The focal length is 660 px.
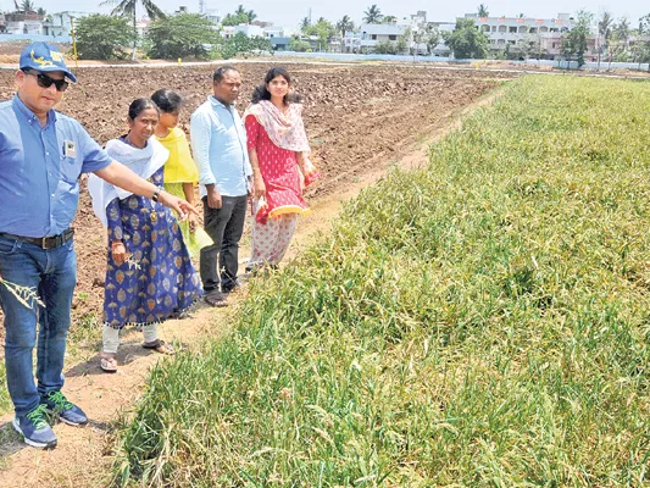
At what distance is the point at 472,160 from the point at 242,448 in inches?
245

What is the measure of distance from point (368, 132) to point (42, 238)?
1247cm

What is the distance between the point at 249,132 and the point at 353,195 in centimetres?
378

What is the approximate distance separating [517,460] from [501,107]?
13.6 m

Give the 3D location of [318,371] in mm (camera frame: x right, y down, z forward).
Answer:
(-31, 631, 3294)

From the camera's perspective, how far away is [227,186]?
4.93 m

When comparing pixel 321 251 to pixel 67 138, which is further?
pixel 321 251

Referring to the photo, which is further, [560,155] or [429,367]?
[560,155]

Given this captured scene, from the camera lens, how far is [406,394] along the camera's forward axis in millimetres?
3121

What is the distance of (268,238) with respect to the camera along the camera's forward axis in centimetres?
537

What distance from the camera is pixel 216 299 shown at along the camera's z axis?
502 centimetres

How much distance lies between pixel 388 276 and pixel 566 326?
3.65 ft

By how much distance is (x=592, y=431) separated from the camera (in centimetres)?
288

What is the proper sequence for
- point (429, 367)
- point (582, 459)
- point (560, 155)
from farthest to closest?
point (560, 155) > point (429, 367) > point (582, 459)

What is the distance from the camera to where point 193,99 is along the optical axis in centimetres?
1933

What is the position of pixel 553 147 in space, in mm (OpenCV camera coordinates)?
(3114, -1326, 9204)

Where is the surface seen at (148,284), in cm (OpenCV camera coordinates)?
(-108, 25, 403)

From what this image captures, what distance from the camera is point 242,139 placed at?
197 inches

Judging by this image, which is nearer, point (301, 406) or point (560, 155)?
point (301, 406)

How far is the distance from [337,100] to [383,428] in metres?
20.1

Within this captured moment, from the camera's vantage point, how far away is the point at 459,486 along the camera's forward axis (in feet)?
8.19

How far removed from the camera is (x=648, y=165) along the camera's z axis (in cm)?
824

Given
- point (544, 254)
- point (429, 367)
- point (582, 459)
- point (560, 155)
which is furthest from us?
point (560, 155)
